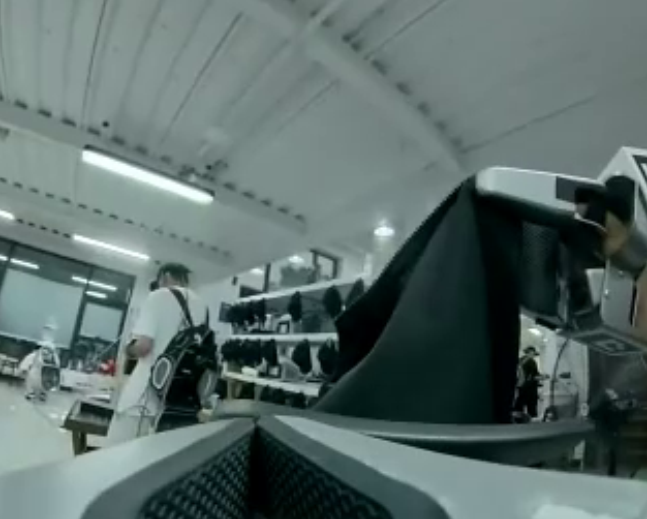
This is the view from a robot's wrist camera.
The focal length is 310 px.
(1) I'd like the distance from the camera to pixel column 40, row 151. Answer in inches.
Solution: Its depth is about 94.0 inches.
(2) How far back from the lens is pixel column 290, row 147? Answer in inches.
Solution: 101.2 inches from the camera.
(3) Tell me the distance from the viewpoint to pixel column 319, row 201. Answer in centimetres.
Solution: About 342.6 centimetres from the camera.
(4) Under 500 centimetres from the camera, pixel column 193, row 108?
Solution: Yes
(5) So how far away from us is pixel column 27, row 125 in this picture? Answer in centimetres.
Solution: Looks like 182.6 centimetres.
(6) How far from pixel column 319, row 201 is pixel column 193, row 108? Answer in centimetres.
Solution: About 169.5 centimetres.
